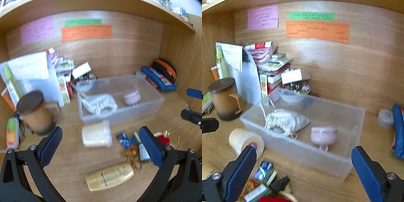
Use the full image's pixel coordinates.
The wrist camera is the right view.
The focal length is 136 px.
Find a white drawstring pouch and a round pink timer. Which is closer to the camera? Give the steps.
White drawstring pouch: pixel (285, 120), depth ~ 31.5 cm
Round pink timer: pixel (324, 137), depth ~ 27.1 cm
Depths: 27.1 < 31.5
Answer: round pink timer
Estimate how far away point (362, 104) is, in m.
0.430
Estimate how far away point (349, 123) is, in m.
0.349
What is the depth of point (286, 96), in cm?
40.6
